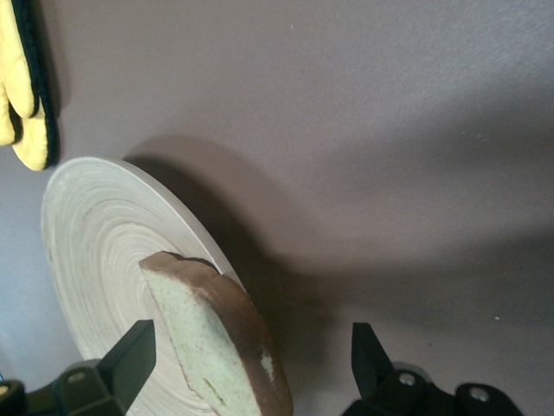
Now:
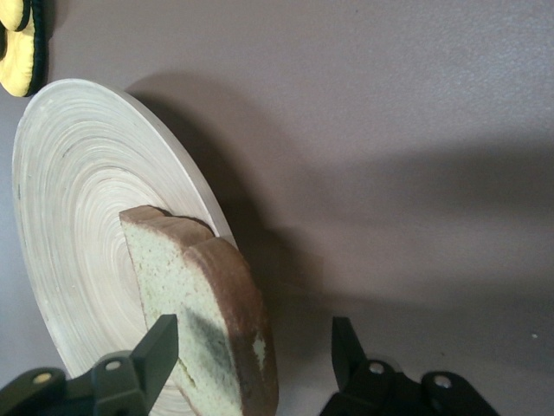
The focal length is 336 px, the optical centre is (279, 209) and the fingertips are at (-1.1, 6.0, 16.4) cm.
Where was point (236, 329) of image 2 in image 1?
[245, 350]
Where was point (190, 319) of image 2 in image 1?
[209, 347]
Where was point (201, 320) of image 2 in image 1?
[217, 347]
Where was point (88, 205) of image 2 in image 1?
[111, 257]
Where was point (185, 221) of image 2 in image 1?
[193, 264]
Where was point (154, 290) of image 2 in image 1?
[178, 326]
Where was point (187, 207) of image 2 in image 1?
[194, 250]
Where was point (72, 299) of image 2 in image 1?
[109, 343]
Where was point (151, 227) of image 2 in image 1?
[166, 273]
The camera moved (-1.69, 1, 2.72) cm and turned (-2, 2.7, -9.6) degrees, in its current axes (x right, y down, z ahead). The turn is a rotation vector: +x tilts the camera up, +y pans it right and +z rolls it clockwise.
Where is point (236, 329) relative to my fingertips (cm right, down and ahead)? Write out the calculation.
Match in image 1: (245, 350)
Lens distortion: small
Corrected for the turn = (245, 350) rotated by (2, -2.7, 9.6) degrees = (208, 329)
Disparity in x = 208 - 236 = -28 px
Pixels from centre = 208 - 279 = -71 px
Depth = (focal length * move right - pixels from centre * move ahead) / disparity = (336 * (-1.69) - (-71) * 2.72) / (-28) = (-567.84 - (-193.12)) / (-28) = -374.72 / (-28) = 13.4 cm
Right of the camera = (x - centre x) * depth / focal length = (236 - 279) * 13.4 / 336 = -1.7 cm
Down from the camera = (y - centre y) * depth / focal length = (329 - 209) * 13.4 / 336 = 4.8 cm
From the fingertips = (right, down, depth) - fingertips = (-1.7, 4.8, 13.4) - (-1.1, 6.0, 16.4) = (-0.6, -1.2, -3.0) cm
Between the fingers? maybe
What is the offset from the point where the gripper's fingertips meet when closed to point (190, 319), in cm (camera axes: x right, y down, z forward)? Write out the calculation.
Match in image 1: (209, 347)
Lens distortion: small
Corrected for the turn = (209, 347) rotated by (2, -2.7, 9.6) degrees = (172, 320)
Disparity in x = 172 - 190 = -18 px
Pixels from centre = 172 - 279 = -107 px
Depth = (focal length * move right - pixels from centre * move ahead) / disparity = (336 * (-1.69) - (-107) * 2.72) / (-18) = (-567.84 - (-291.04)) / (-18) = -276.8 / (-18) = 15.4 cm
Right of the camera = (x - centre x) * depth / focal length = (190 - 279) * 15.4 / 336 = -4.1 cm
Down from the camera = (y - centre y) * depth / focal length = (319 - 209) * 15.4 / 336 = 5.0 cm
From the fingertips = (right, down, depth) - fingertips = (-4.1, 5.0, 15.4) - (-1.1, 6.0, 16.4) = (-3.0, -1.0, -1.0) cm
Between the fingers? maybe
